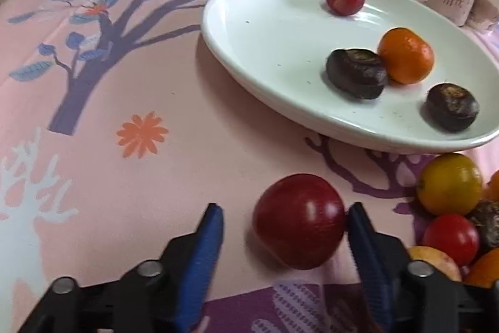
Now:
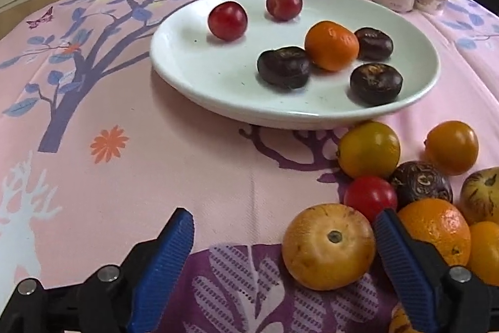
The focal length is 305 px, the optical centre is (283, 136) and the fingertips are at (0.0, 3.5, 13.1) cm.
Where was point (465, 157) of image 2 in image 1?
out of view
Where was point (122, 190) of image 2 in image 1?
[160, 200]
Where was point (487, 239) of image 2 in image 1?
out of view
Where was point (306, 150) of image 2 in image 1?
[381, 173]
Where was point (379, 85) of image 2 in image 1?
[458, 111]
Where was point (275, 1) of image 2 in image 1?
out of view
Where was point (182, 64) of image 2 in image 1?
[238, 47]
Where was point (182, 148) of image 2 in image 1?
[236, 152]
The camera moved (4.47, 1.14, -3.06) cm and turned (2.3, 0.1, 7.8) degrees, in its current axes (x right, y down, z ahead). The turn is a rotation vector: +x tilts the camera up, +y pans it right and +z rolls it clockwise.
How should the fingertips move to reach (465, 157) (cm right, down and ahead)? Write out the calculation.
Match in image 1: out of view, so can't triangulate
Depth: about 17.4 cm
Right of the camera: about 11.9 cm
Down from the camera: about 1.4 cm
From the fingertips = (right, down, depth) - fingertips = (11.9, 1.4, 17.4) - (0.0, 3.5, 13.1) = (11.9, -2.1, 4.3) cm
Would closing now pinch that exact spot? no
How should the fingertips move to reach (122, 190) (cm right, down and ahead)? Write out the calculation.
Match in image 1: (160, 200)
Lens distortion: too large to triangulate
Depth: about 17.2 cm
Right of the camera: about -10.3 cm
Down from the camera: about 3.4 cm
From the fingertips = (right, down, depth) - fingertips = (-10.3, 3.4, 17.2) - (0.0, 3.5, 13.1) = (-10.3, -0.1, 4.1) cm
Would closing now pinch that exact spot? no
